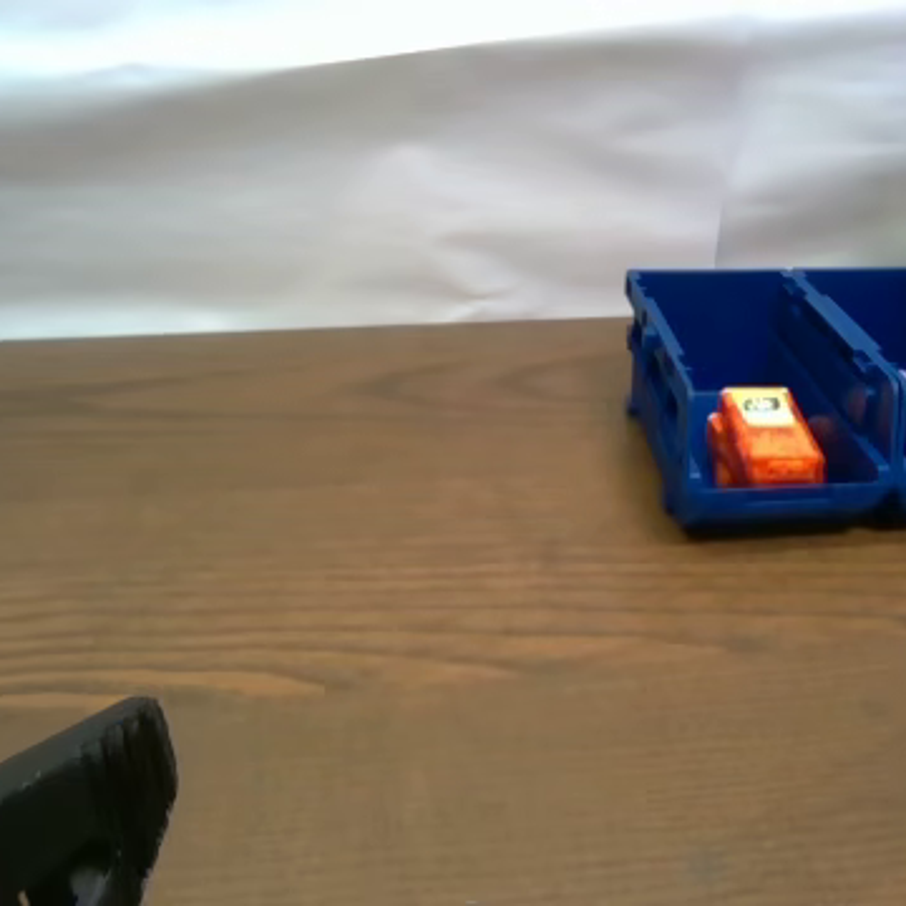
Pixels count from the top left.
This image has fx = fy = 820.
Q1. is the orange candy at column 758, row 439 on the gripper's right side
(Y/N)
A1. Y

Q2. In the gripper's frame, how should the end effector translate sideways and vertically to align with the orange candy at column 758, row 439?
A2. It's 8.2 cm to the right and 9.4 cm down.

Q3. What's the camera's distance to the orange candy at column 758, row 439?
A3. The depth is 39.2 cm.

